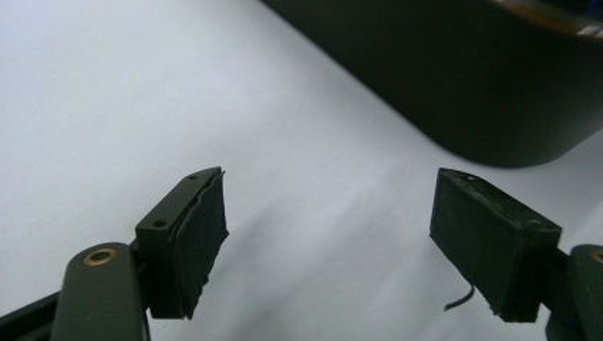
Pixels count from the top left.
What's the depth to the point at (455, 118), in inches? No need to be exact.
around 5in
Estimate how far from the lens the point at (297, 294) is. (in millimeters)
around 110mm
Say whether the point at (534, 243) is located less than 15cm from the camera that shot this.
yes
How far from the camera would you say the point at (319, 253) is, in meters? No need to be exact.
around 0.12m
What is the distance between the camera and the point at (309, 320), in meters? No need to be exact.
around 0.11m
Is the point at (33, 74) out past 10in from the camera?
no
